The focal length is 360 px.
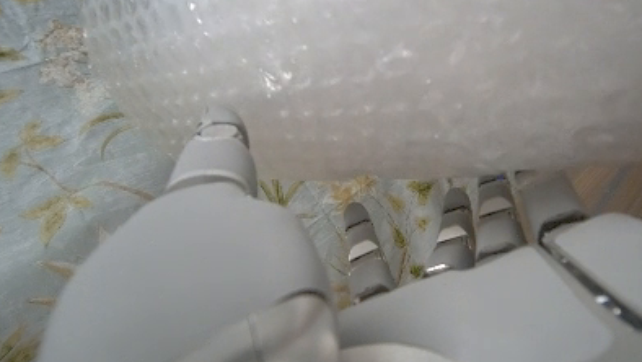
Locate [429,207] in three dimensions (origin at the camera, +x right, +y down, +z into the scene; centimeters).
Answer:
(18.8, 4.3, 60.1)

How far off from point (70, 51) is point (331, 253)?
0.400 meters

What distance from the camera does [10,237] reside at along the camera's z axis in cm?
39.9

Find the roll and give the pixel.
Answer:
[525,12]

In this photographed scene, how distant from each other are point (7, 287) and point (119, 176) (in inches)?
5.13

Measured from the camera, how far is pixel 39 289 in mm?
385

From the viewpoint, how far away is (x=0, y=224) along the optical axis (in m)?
0.404

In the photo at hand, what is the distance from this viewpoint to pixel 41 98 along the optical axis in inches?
18.72

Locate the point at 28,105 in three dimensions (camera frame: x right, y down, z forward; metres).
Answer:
(-0.317, -0.077, 0.468)

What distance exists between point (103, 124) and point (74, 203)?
0.314 ft

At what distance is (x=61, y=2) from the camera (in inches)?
21.26

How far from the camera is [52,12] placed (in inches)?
20.87

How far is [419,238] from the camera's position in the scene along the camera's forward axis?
57.2cm

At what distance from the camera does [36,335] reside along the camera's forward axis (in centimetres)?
37.3
